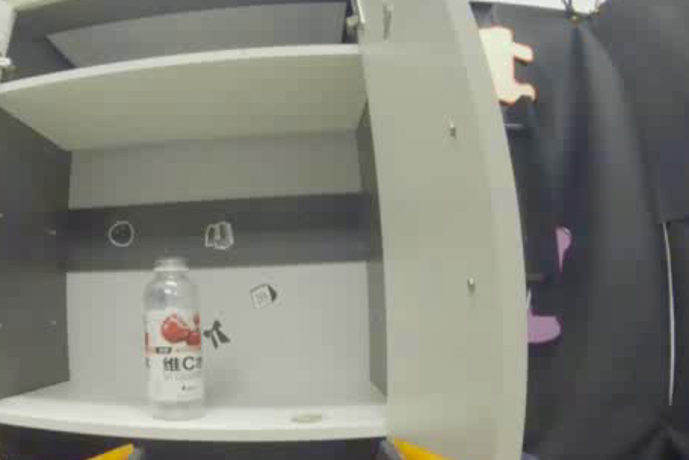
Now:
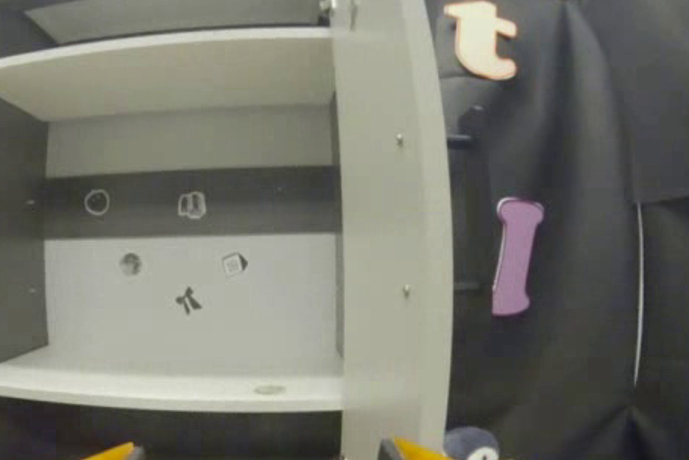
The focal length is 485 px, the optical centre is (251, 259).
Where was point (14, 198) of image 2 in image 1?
[36, 227]
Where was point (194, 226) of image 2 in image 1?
[221, 256]
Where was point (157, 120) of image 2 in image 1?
[183, 149]
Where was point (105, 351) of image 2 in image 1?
[129, 385]
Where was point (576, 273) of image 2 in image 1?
[606, 296]
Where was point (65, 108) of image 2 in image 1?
[89, 136]
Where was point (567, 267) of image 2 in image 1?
[596, 292]
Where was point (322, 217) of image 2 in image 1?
[355, 244]
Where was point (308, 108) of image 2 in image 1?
[336, 134]
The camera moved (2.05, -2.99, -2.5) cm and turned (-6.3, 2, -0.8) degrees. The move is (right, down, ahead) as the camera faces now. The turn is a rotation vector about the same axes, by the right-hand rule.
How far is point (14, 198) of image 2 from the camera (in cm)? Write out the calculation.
In image 1: (36, 227)
Lens distortion: too large to triangulate
Depth by eye ≈ 69.0 cm
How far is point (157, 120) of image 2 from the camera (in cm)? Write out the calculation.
In image 1: (183, 149)
Lens distortion: too large to triangulate
Depth by eye ≈ 79.9 cm
